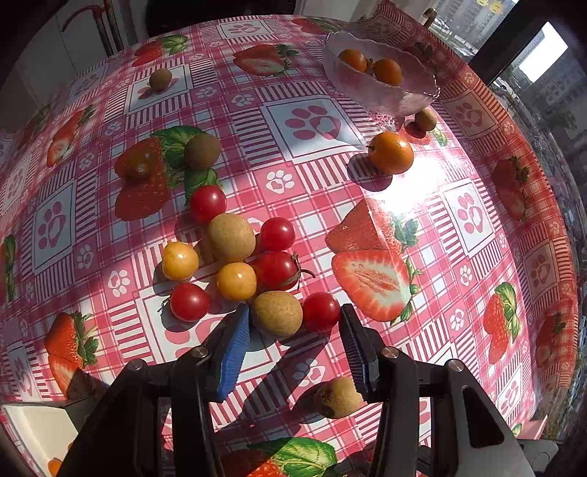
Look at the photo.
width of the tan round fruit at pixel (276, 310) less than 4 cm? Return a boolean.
True
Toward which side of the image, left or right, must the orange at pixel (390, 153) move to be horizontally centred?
left
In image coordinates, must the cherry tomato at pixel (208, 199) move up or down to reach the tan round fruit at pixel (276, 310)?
down
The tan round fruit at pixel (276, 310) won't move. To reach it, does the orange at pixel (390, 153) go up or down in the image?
down
